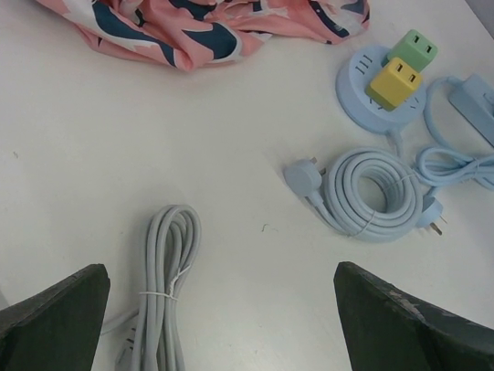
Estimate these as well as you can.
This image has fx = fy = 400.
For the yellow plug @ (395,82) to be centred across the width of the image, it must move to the left.
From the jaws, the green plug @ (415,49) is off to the right as seen in the photo.
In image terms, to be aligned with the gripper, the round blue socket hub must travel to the left.
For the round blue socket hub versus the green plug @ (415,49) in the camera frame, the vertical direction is down.
